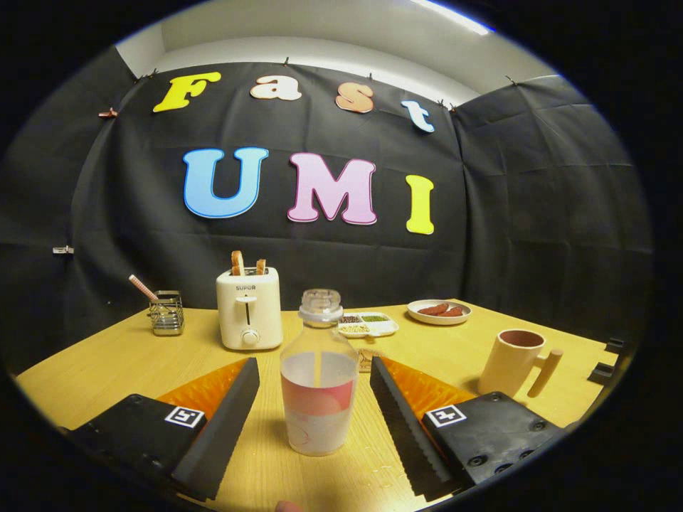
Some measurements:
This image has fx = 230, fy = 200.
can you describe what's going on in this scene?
a two-jawed gripper is reaching over a light wooden table, with a clear bottle between its jaws. around it are a toaster with bread in it, a mug, a plate of food, a sectioned tray and a small wire holder. behind the table hangs a black cloth with big colorful letters spelling "fast umi".
How far is the divided snack tray seen at column 367, row 325 from where the picture was taken? Reply in plain English.
In camera coordinates, the divided snack tray seen at column 367, row 325 has a depth of 56.2 cm.
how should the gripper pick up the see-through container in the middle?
squeeze gently around its sides and keep it upright
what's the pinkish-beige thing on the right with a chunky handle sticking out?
a mug
distance from camera to the cream toaster seen at column 249, row 307? Reply in plain English.
In camera coordinates, the cream toaster seen at column 249, row 307 has a depth of 38.1 cm.
Along the viewing direction, how far away is the spot at pixel column 206, row 383? Reply in plain English.
The spot at pixel column 206, row 383 sits 9.2 cm from the camera.
Would the spot at pixel column 383, row 435 be farther from the viewpoint than the spot at pixel column 491, row 401? Return a boolean.
true
